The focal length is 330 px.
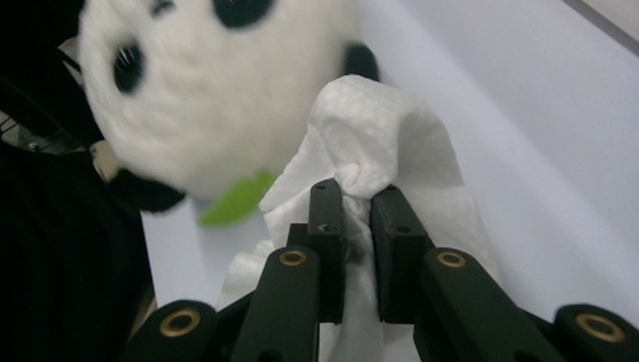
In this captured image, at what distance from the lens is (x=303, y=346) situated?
48 mm

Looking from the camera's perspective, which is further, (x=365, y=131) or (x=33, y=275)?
(x=33, y=275)

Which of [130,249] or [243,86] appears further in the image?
[130,249]

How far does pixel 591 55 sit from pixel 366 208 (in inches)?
7.84

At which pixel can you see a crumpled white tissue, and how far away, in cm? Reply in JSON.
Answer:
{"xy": [377, 127], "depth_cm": 8.2}

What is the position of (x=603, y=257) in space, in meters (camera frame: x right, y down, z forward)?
(0.128, 0.034, 0.147)

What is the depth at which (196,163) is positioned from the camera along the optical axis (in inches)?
5.56

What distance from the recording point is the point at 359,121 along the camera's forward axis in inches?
3.28

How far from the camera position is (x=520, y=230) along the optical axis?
0.159 m

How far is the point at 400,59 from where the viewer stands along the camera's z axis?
0.224m

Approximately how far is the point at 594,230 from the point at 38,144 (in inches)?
62.89

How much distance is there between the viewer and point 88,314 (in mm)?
272

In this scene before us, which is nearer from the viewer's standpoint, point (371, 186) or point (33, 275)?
point (371, 186)

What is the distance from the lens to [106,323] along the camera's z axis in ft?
0.907

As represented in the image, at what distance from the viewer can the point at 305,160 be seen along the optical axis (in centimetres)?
9.9

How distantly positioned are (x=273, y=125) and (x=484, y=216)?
11.4 centimetres

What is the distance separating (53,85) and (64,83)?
0.013 m

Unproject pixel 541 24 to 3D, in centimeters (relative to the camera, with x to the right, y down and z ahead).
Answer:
(14.6, -10.2, 21.2)
